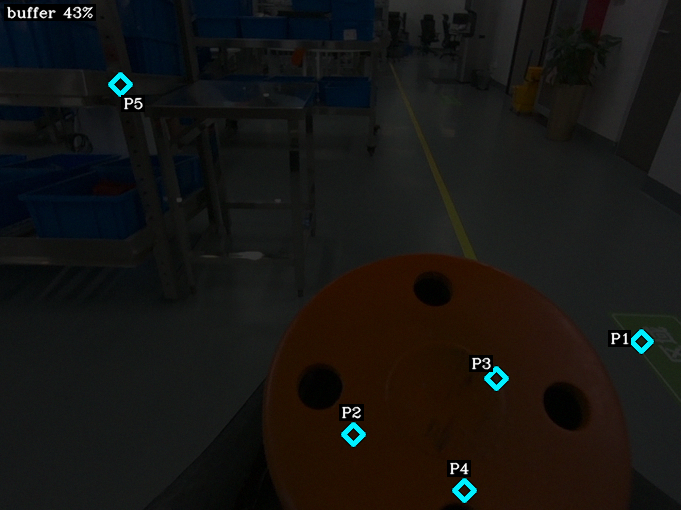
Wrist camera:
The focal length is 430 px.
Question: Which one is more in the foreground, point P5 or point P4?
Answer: point P4

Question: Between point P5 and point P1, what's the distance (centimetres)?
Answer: about 207.4 cm

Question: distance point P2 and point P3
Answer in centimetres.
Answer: about 2.7 cm

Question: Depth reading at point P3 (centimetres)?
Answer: about 7.6 cm

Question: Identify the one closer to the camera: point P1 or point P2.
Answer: point P2

